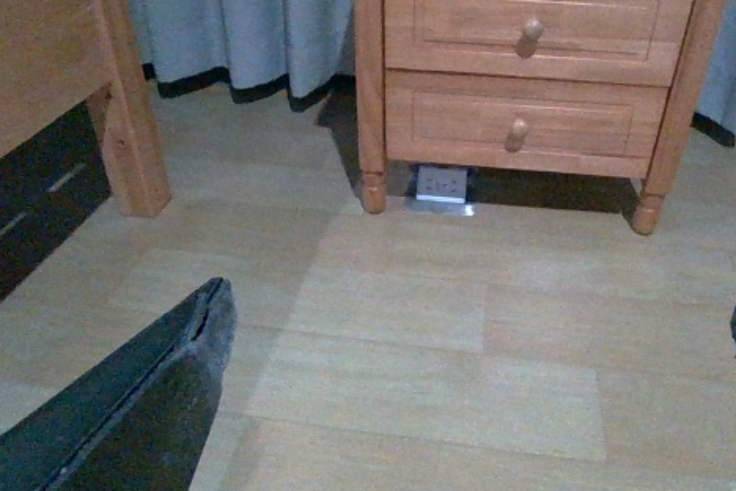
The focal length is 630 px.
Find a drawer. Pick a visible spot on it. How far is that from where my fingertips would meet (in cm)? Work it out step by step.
Where the fingertips would meet: pixel (480, 306), depth ~ 10.2 cm
Drawer: pixel (460, 14), depth ~ 79.0 cm
Ahead = object depth - fingertip depth = 79.0 - 10.2 = 68.8 cm
Right of the fingertips ~ 3.4 cm
Down from the fingertips ~ -22.1 cm
Straight-line distance = sqrt(ahead**2 + right**2 + down**2) = sqrt(68.8**2 + 3.4**2 + (-22.1)**2) = 72.3 cm
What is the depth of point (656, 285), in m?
0.86
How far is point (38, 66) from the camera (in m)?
0.68
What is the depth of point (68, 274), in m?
0.86
